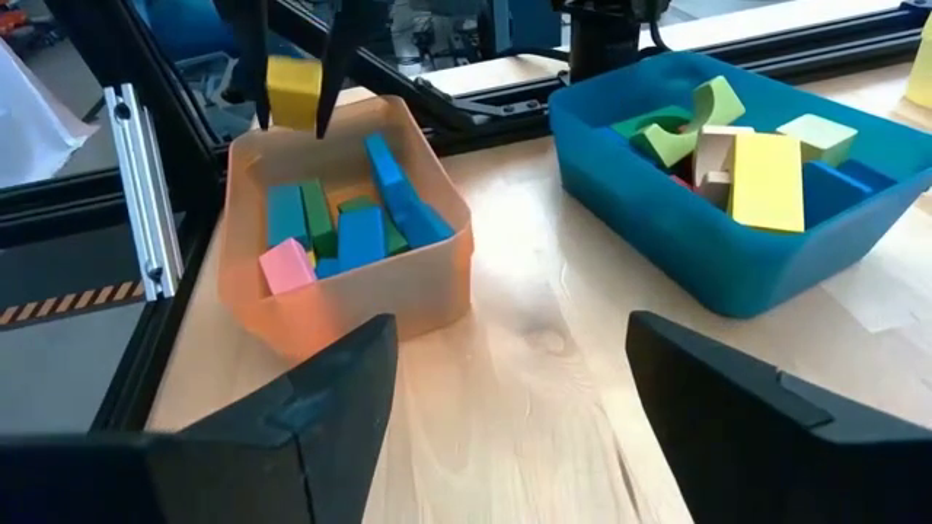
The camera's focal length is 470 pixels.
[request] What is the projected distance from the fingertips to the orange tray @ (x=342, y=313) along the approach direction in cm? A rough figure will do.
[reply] 12 centimetres
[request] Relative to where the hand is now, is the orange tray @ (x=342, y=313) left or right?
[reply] left
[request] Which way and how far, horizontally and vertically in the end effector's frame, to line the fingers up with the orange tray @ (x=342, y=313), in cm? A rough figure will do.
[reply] left 7 centimetres and down 5 centimetres
